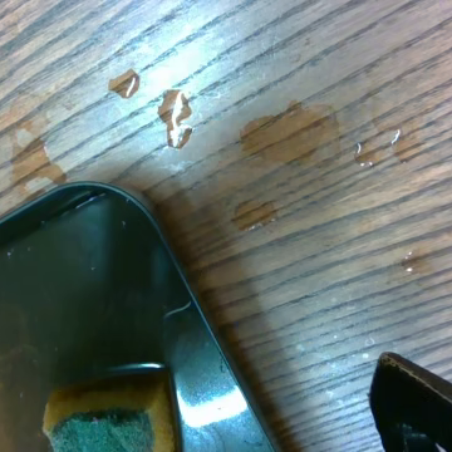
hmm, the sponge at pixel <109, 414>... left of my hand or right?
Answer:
left
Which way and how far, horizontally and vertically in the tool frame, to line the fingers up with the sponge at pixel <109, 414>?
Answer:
left: 26 mm; down: 65 mm
